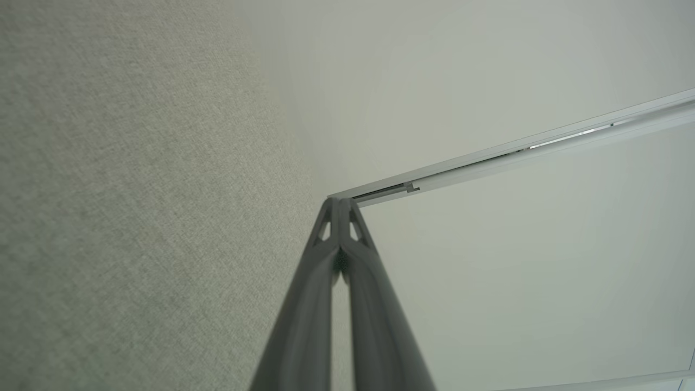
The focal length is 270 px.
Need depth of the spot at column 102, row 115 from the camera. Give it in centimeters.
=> Roughly 14.3 centimeters.
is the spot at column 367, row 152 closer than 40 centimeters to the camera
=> No.
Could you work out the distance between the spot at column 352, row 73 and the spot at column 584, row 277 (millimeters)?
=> Roughly 823 millimeters.
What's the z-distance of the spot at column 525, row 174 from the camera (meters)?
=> Roughly 0.678 meters.
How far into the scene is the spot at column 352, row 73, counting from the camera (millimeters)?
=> Roughly 623 millimeters.
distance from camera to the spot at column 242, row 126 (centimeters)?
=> Roughly 26.8 centimeters.
